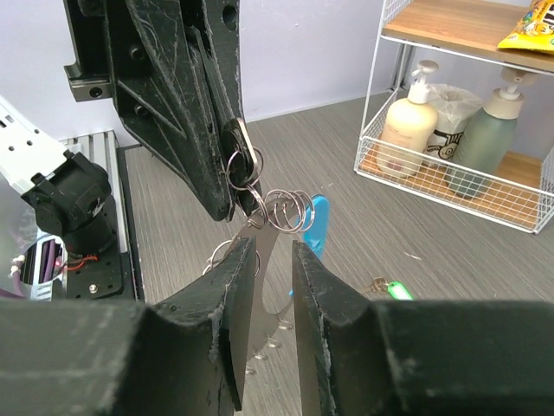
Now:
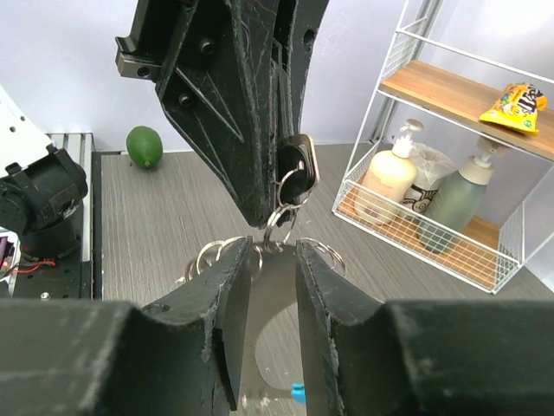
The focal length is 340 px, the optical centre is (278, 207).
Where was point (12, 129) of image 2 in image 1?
[29, 143]
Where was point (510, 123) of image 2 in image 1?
[534, 45]
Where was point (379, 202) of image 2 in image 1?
[401, 154]
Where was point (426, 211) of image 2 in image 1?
[453, 157]
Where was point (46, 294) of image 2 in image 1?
[93, 286]
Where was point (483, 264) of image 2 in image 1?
[521, 204]
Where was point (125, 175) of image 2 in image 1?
[148, 166]
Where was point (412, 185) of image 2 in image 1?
[435, 131]
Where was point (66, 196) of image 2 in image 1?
[90, 196]
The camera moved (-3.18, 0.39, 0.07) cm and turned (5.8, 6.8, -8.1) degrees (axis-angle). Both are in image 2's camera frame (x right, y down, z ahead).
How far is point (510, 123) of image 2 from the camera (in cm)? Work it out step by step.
Same point in image 1: (534, 45)
Lens distortion: small
Corrected for the turn = (534, 45) rotated by (-5.8, -6.8, 8.1) degrees = (484, 126)
Parallax in x = 484 − 510 = -26 px
Pixels from centre = 484 − 278 = 206 px
Depth = (focal length × move right − pixels from centre × move ahead) ÷ parallax = (340 × (-3.18) − 206 × 0.07) ÷ (-26) = (-1081.2 − 14.42) ÷ (-26) = -1095.62 ÷ (-26) = 42.1 cm
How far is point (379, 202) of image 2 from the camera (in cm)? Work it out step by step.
Same point in image 1: (401, 154)
Lens distortion: small
Corrected for the turn = (401, 154) rotated by (-5.8, -6.8, 8.1) degrees = (360, 204)
Parallax in x = 360 − 379 = -19 px
Pixels from centre = 360 − 278 = 82 px
Depth = (focal length × move right − pixels from centre × move ahead) ÷ parallax = (340 × (-3.18) − 82 × 0.07) ÷ (-19) = (-1081.2 − 5.74) ÷ (-19) = -1086.94 ÷ (-19) = 57.2 cm
